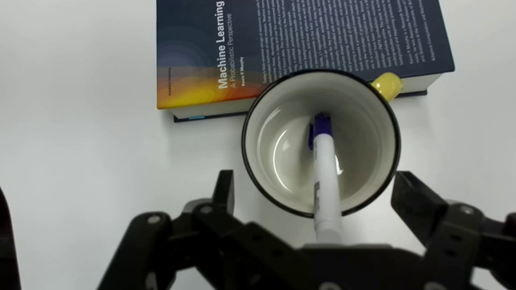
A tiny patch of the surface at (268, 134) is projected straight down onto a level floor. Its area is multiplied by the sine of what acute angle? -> 14 degrees.
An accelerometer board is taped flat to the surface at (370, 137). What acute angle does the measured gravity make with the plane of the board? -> 22 degrees.
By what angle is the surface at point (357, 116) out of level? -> 70 degrees.
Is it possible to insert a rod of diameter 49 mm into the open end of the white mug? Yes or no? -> Yes.
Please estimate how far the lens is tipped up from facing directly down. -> 14 degrees.
